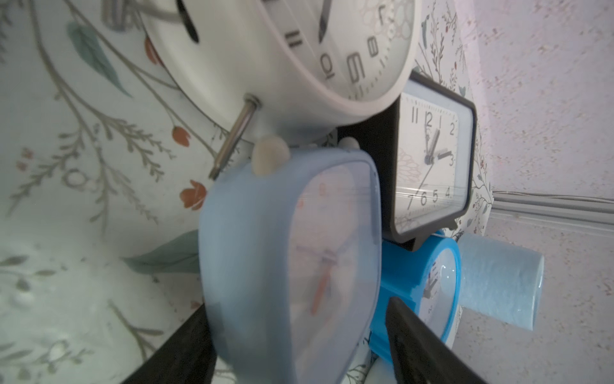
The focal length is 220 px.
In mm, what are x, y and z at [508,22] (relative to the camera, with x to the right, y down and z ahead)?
(262, -199, 274)

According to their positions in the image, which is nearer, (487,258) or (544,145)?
(487,258)

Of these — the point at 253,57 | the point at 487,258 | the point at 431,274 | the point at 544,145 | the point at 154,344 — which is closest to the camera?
the point at 253,57

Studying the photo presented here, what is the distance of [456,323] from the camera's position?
14.06 inches

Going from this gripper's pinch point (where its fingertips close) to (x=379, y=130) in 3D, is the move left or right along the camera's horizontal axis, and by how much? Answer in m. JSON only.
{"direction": "right", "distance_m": 0.043}

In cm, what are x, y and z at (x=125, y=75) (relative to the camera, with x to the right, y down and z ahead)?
(-6.6, -3.9, 7.9)

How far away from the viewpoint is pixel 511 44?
0.948ft

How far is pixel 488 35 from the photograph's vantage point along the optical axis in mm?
293

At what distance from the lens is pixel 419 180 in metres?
0.165

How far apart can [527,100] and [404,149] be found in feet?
1.120

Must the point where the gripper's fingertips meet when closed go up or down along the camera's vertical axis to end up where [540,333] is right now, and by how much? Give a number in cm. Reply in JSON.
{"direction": "down", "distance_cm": 17.0}

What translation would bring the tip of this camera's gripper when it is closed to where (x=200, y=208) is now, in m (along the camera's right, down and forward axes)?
(-0.048, -0.042, 0.003)

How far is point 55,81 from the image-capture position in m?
0.069

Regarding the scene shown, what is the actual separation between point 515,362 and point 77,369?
1.783 feet

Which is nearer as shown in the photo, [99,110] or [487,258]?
[99,110]

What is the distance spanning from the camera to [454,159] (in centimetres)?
20.1

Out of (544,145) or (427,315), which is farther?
(544,145)

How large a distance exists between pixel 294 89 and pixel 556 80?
1.409 feet

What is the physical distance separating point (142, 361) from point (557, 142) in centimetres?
56.2

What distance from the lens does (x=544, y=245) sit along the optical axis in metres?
0.406

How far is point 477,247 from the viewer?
0.295 metres

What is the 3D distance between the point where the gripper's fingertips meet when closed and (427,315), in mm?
178

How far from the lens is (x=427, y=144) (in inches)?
6.59

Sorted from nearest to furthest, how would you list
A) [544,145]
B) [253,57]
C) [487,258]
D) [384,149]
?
[253,57] → [384,149] → [487,258] → [544,145]

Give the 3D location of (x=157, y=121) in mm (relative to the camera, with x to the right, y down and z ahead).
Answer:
(-59, -25, 86)

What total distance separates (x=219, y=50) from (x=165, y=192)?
57mm

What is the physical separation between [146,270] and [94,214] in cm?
2.7
